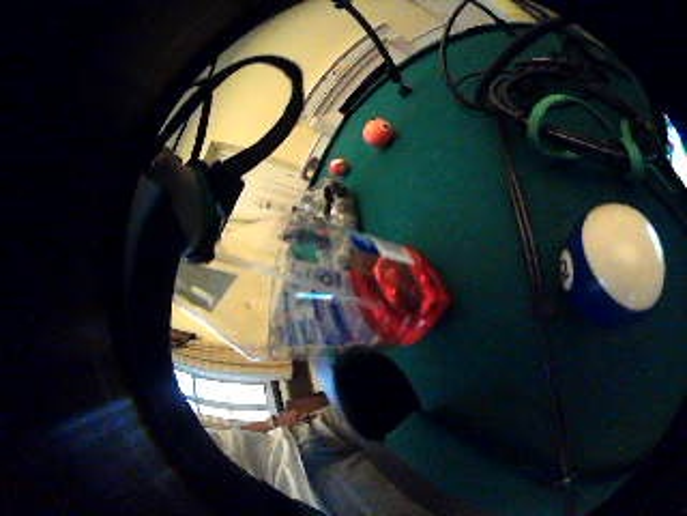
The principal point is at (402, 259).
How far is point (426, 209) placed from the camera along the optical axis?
0.176 meters

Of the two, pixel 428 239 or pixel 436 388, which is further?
pixel 428 239

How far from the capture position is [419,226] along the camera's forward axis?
0.180 m

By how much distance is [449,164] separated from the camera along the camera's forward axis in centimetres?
15.8

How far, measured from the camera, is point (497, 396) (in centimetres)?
7.8

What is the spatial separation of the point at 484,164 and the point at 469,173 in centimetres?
1.7

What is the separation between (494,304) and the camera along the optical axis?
0.326 ft

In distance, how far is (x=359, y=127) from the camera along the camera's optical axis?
1.901ft

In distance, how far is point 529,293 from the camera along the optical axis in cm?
8.1

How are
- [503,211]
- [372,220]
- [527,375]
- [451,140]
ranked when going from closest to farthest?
1. [527,375]
2. [503,211]
3. [451,140]
4. [372,220]

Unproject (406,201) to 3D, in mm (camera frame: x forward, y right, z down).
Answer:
(208, 5, -72)

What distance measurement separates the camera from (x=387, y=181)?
0.855 feet

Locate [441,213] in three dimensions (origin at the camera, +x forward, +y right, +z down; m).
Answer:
(0.157, 0.035, -0.043)

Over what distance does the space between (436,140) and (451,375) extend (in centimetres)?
24.4

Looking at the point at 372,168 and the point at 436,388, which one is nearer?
the point at 436,388

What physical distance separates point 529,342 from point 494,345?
23mm

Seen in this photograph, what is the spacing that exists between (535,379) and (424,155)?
24.5 cm

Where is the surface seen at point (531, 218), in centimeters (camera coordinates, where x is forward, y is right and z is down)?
(8.7, 7.9, -2.6)

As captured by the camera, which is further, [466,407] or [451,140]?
[451,140]

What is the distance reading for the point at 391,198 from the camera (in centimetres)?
23.8

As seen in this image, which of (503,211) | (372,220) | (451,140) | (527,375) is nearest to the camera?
(527,375)

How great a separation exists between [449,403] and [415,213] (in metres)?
0.185

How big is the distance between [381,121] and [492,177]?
261 mm
